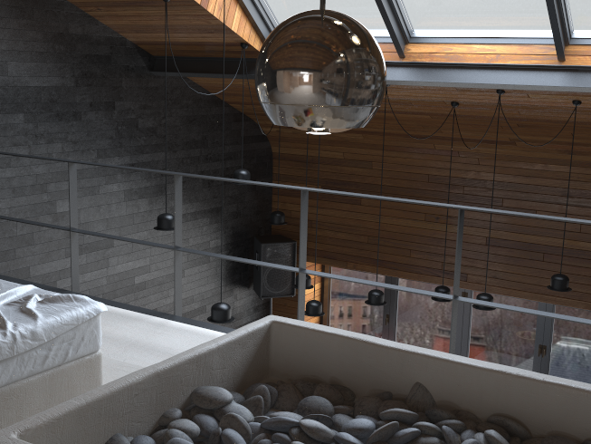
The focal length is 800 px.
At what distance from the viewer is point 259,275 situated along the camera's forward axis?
960 cm

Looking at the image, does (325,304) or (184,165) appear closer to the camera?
(184,165)

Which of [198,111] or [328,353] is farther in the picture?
[198,111]

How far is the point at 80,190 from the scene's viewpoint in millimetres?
7430

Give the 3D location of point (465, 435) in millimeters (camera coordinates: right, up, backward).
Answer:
(546, -683, -2560)

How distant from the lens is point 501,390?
2.70 m

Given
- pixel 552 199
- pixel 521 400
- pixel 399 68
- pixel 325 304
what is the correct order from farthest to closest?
pixel 325 304, pixel 552 199, pixel 399 68, pixel 521 400

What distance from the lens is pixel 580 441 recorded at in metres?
2.58

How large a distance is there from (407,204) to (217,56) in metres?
2.91

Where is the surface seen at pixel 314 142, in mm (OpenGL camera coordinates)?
(228, 946, -9599)

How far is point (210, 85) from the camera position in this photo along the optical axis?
8619 millimetres

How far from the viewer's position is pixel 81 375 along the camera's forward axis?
10.3 ft

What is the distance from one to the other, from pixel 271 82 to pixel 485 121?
7145 millimetres

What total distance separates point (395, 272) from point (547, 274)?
1.78 meters

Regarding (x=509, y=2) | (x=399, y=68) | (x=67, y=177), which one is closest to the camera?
(x=509, y=2)

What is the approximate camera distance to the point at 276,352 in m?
3.19

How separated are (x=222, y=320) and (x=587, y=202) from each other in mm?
4203

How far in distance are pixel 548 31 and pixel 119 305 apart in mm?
3751

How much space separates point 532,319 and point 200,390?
7025 millimetres

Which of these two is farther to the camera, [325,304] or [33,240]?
[325,304]

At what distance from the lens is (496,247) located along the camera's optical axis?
8.71m

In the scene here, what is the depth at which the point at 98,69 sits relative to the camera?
744 centimetres

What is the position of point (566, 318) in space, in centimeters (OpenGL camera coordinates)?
(130, -46, -384)
